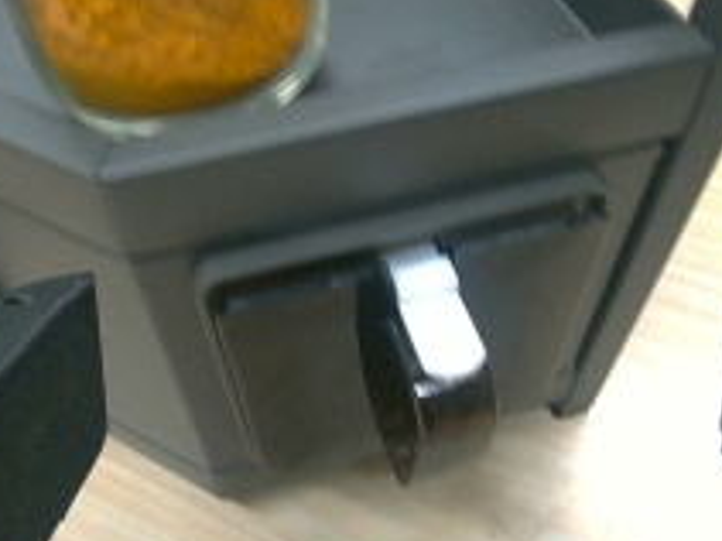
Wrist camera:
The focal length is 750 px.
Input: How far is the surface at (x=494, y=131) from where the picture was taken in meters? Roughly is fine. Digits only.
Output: 0.12
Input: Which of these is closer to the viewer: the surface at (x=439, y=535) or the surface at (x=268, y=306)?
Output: surface at (x=268, y=306)
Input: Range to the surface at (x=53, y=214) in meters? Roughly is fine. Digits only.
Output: 0.12
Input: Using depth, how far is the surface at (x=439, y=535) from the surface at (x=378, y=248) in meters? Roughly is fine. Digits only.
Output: 0.10
